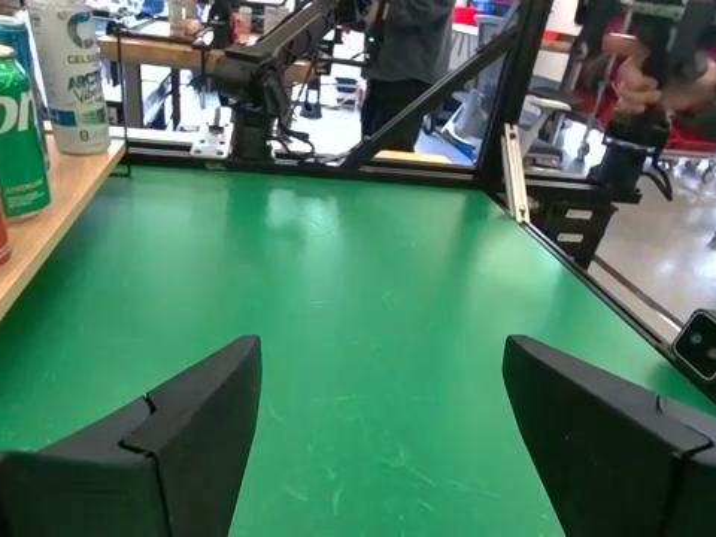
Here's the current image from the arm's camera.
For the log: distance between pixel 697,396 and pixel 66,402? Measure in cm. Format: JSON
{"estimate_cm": 44.9}
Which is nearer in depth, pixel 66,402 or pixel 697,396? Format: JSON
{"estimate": "pixel 66,402"}
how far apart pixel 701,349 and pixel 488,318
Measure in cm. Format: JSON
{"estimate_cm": 16.3}
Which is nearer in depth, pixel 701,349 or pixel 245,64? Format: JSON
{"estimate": "pixel 701,349"}
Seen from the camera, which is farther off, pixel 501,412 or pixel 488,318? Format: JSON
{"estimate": "pixel 488,318"}
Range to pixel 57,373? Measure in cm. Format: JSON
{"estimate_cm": 30.2}
